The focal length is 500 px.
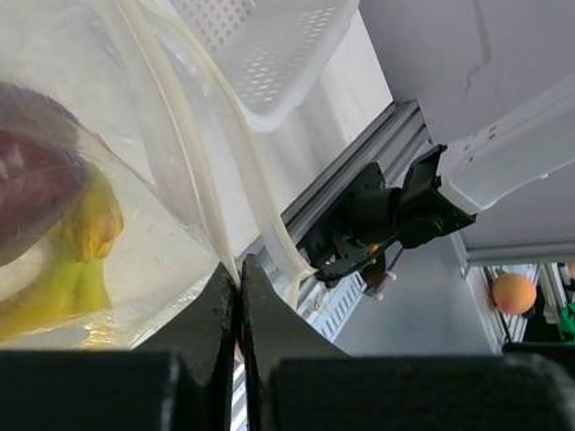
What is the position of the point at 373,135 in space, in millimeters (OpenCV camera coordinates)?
(121, -113, 717)

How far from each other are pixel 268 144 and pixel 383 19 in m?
0.379

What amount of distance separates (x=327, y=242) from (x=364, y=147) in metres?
0.183

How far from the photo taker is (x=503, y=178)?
483 millimetres

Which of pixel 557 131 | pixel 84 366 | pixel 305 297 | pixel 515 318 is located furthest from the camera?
pixel 515 318

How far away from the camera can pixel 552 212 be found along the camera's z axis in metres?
0.809

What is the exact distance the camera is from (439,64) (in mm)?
776

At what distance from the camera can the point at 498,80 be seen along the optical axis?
0.749 m

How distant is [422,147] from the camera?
825 millimetres

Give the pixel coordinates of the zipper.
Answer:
(169, 98)

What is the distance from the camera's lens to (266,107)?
0.398m

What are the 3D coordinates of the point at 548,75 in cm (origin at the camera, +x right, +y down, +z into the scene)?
(36.2, -19.5, 71.6)

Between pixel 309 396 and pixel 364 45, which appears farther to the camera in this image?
pixel 364 45

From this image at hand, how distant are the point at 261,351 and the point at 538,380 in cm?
5.1

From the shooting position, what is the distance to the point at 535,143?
0.448 m

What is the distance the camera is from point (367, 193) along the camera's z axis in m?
0.600

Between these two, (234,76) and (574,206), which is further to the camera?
(574,206)

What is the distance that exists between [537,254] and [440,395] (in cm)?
90.6
